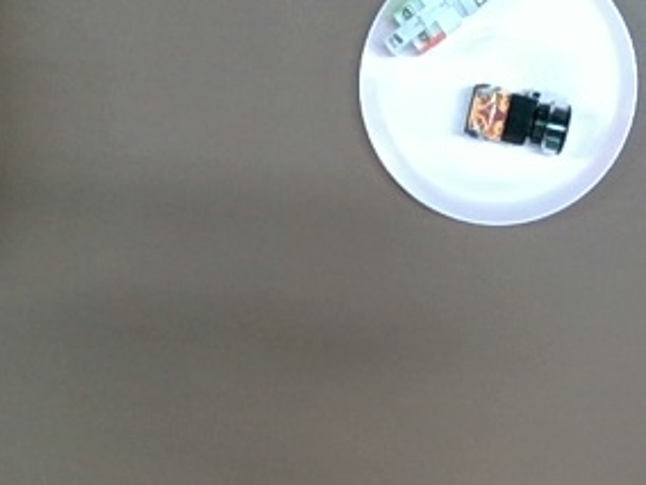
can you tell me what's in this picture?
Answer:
a round white plate sits at the upper right of a plain brownish-grey surface, holding a small black part with an orange patterned section and, near its edge, a pale blocky thing with bits of red and green.
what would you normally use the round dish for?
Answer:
it's normally used for holding or serving food.
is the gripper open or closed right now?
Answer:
can't tell, no gripper in view
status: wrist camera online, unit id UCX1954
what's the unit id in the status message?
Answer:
UCX1954
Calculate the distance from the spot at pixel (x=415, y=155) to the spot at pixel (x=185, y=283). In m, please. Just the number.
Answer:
0.189
